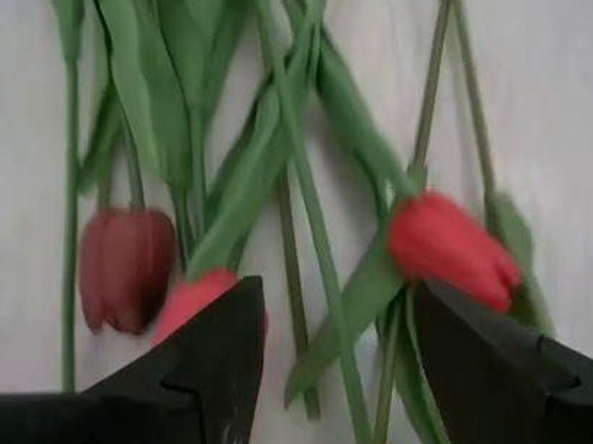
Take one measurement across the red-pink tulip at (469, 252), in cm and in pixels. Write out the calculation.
True size ≈ 4.3 cm
Opposite edges: (392, 222), (519, 272)
Apparent size = sqrt((519 - 392)^2 + (272 - 222)^2) = 136 px
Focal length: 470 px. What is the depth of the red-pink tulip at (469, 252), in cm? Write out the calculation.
Depth = focal length * true size / apparent size = 470 * 4.3 / 136 = 14.9 cm
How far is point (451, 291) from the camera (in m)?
0.094
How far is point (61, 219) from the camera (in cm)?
19.2
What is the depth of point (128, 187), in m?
0.194
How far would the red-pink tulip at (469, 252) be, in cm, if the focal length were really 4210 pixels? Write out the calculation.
Depth = focal length * true size / apparent size = 4210 * 4.3 / 136 = 133.1 cm
